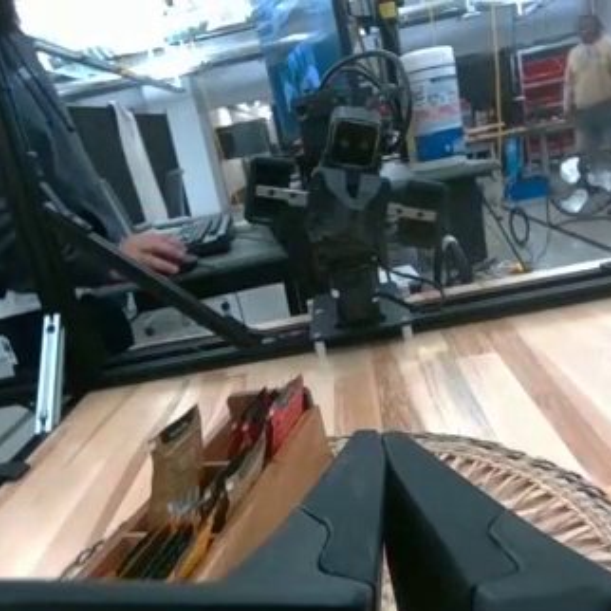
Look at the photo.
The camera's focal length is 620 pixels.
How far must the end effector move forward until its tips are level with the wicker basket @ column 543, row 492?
24.9 centimeters

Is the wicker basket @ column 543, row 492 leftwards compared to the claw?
no

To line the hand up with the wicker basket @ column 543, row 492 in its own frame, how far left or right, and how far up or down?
right: 13.6 centimeters, down: 17.6 centimeters

